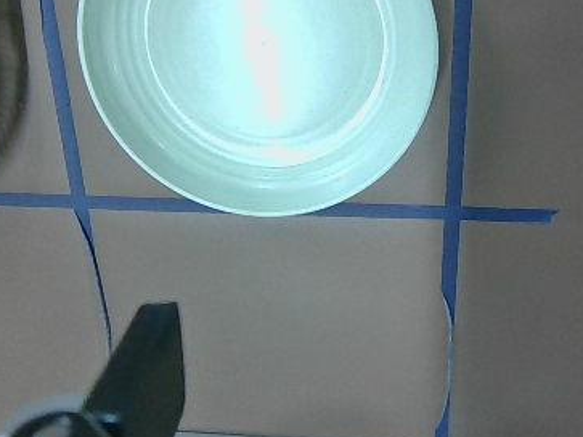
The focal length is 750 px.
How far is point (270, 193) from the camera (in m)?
0.44
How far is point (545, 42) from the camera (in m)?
0.41
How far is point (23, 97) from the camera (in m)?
0.46
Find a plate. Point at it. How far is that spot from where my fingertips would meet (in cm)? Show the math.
Where the fingertips would meet: pixel (405, 318), depth ≈ 15.9 cm
Plate: pixel (259, 40), depth ≈ 42.1 cm
Ahead = object depth − fingertip depth = 42.1 − 15.9 = 26.2 cm
Right of the fingertips ≈ -6.3 cm
Down from the fingertips ≈ -9.2 cm
Total distance = √(ahead² + right² + down²) = √(26.2² + (-6.3)² + (-9.2)²) = 28.5 cm
